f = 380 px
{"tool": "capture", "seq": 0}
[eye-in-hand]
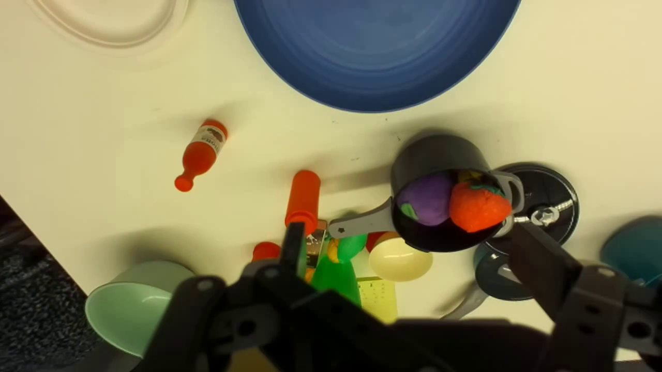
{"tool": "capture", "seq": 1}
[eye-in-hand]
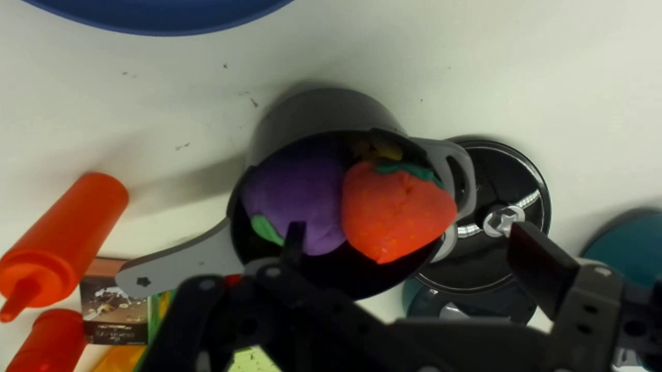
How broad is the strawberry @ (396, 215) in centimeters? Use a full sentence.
The width across the strawberry @ (396, 215) works out to 5.1 cm.
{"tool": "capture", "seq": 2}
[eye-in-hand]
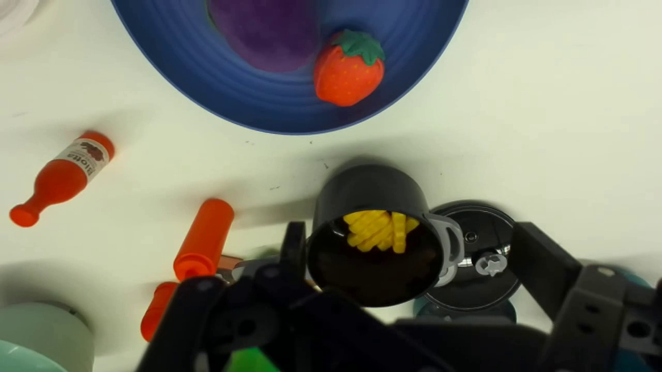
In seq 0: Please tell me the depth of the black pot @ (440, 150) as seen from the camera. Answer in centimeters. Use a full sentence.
The black pot @ (440, 150) sits 38.6 cm from the camera.
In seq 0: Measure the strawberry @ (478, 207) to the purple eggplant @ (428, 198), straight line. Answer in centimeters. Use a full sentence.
The direct distance between the strawberry @ (478, 207) and the purple eggplant @ (428, 198) works out to 4.9 cm.
